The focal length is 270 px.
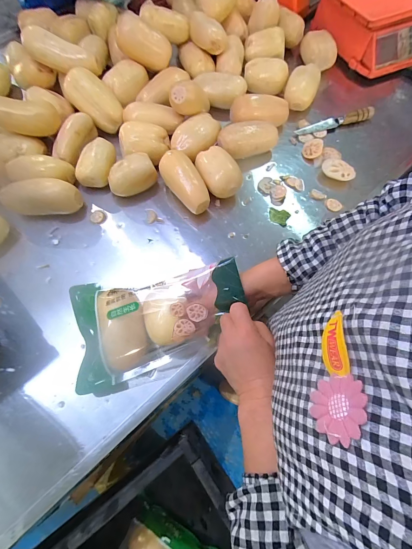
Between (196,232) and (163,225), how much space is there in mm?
72

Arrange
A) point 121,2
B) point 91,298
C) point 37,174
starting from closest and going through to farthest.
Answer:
point 91,298
point 37,174
point 121,2

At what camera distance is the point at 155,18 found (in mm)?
679

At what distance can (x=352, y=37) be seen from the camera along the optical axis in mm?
718

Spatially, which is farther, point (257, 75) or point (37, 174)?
point (257, 75)

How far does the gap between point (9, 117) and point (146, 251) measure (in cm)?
39.7

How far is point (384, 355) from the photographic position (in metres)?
0.139

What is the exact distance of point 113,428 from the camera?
40.6 cm

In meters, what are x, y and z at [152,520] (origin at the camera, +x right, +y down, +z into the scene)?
(-0.096, 0.447, 0.485)

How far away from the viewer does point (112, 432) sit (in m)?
0.403

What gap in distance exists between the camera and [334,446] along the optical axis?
0.501 feet

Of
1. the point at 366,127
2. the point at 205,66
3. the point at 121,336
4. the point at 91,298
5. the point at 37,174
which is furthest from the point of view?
the point at 205,66

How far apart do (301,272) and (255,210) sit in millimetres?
259

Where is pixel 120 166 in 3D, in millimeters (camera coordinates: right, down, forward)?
(-175, -221, 546)

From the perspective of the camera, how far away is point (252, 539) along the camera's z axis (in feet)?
0.778

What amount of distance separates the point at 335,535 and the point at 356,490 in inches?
1.44

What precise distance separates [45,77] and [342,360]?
925 mm

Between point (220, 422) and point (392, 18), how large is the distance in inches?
55.75

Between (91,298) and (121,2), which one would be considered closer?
(91,298)

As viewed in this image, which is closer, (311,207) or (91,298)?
(91,298)

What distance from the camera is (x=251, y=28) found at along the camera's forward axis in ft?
2.654

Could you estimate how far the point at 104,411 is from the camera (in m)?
0.425

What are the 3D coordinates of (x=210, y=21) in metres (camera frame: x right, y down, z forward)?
(0.011, -0.633, 0.669)
